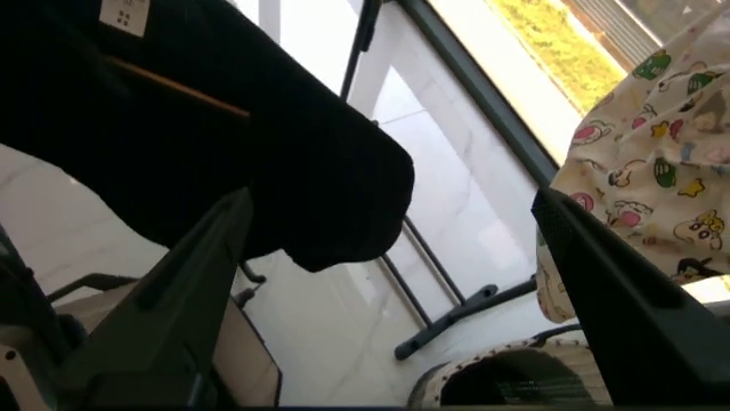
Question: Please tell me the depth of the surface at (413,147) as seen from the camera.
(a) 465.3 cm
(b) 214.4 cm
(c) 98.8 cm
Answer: (c)

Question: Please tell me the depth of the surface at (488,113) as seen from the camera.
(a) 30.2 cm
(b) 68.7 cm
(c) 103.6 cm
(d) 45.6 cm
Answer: (c)

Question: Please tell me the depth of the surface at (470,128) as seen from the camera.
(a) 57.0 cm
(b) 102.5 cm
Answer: (b)

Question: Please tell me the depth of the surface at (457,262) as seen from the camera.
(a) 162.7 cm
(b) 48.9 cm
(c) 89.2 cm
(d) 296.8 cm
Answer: (c)

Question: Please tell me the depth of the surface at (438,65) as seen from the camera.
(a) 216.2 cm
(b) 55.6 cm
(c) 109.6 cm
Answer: (c)

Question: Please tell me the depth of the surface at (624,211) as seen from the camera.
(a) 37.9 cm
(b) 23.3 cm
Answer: (a)

